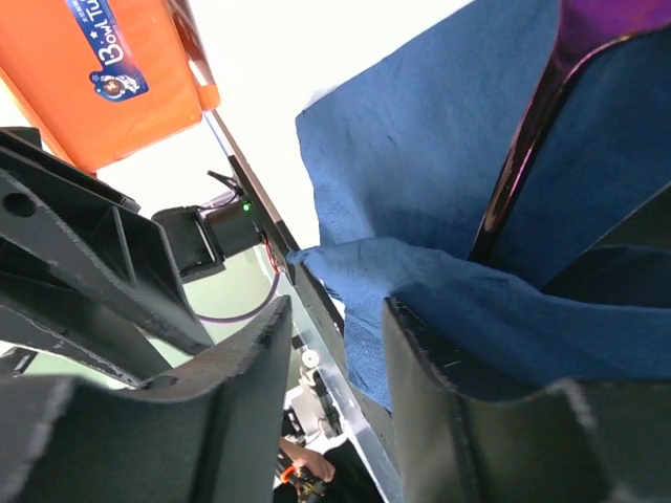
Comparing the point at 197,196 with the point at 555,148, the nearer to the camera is the point at 555,148.
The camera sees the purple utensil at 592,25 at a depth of 56 mm.
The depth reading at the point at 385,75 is 115 mm.
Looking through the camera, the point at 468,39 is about 81 mm away.
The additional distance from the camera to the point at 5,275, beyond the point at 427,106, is 50 mm.
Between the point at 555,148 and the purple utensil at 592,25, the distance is 21 mm.
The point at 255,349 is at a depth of 92 mm.
